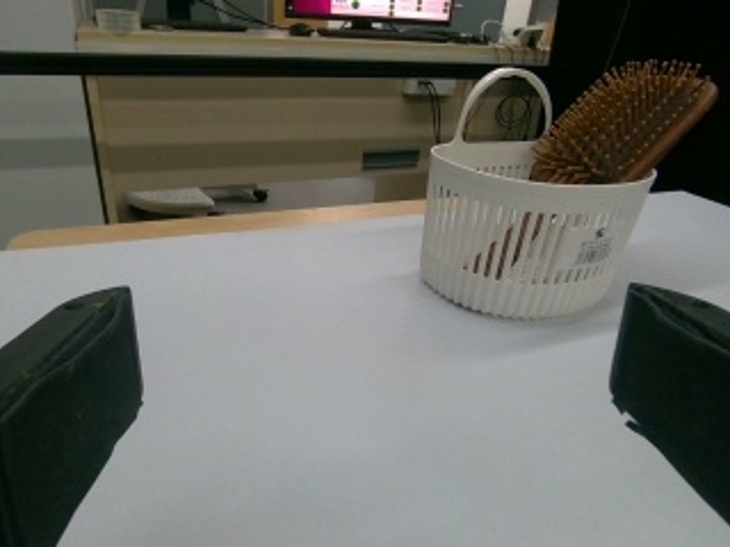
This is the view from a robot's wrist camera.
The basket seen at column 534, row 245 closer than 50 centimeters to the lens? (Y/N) Y.
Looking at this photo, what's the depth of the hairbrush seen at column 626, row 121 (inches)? 14.5 inches from the camera.
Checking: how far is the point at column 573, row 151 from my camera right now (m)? Roughly 0.383 meters from the viewpoint.
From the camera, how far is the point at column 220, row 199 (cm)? It's 213.0 centimeters away.
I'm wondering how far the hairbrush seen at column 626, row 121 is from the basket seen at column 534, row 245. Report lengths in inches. About 5.0 inches apart.
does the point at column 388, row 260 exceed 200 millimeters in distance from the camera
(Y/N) Y.
